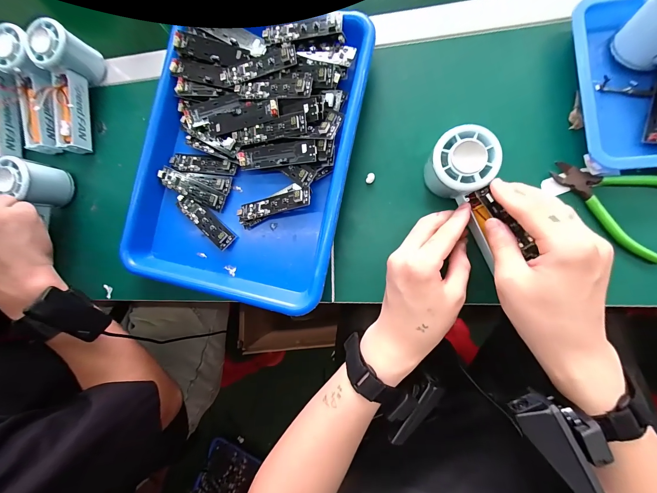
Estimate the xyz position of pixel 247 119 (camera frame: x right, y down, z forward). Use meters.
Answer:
(-0.094, -0.147, 0.329)

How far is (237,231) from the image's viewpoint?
344 millimetres

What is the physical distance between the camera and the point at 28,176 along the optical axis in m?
0.362

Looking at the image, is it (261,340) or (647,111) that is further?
(261,340)

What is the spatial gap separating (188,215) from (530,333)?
36.7cm

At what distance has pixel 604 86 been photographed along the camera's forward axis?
0.922 ft

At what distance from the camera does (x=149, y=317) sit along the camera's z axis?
534mm

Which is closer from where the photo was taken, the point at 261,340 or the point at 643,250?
the point at 643,250

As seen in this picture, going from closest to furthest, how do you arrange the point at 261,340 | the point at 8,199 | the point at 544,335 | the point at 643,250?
the point at 544,335 < the point at 643,250 < the point at 8,199 < the point at 261,340

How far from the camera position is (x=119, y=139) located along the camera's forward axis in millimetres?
411

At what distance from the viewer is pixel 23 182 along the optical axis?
356 millimetres

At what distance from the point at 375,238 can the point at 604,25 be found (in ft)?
1.004

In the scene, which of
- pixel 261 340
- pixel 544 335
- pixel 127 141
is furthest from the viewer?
pixel 261 340

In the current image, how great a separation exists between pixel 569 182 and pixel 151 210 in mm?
466

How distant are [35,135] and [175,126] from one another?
0.676 ft

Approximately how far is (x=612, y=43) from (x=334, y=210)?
1.058ft

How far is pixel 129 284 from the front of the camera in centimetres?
40.1

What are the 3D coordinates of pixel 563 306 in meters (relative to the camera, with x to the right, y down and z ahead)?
(0.164, 0.041, 0.197)

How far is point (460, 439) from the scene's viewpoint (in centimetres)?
29.9

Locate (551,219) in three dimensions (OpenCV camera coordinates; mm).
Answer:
(163, -20, 206)

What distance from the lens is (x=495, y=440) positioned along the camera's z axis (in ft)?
0.964

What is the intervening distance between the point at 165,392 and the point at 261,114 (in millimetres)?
382
